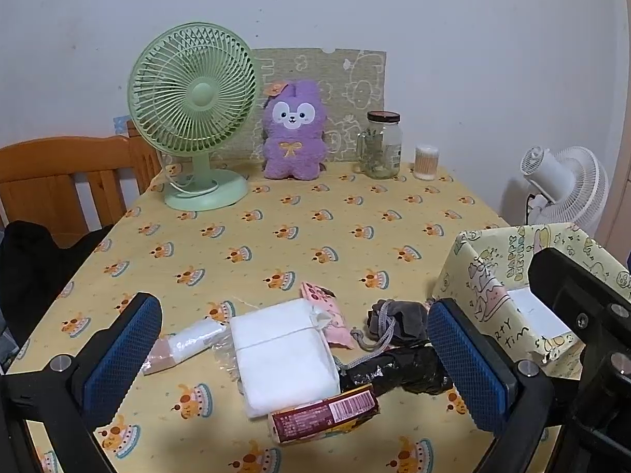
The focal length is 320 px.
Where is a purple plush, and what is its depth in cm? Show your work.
Position in the image: (293, 131)
Endpoints: (264, 130), (323, 129)
Apparent size = sqrt((323 - 264)^2 + (130 - 129)^2) = 59 px
Real size: about 12.9 cm
Distance = focal length * real size / apparent size = 320 * 12.9 / 59 = 70.0 cm
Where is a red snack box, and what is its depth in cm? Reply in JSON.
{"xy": [324, 412], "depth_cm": 17.7}
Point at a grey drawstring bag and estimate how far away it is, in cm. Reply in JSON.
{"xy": [399, 318], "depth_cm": 26.8}
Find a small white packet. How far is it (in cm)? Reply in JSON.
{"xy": [191, 342], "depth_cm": 27.7}
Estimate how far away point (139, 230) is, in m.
0.497
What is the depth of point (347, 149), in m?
0.781
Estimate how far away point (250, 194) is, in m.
0.626
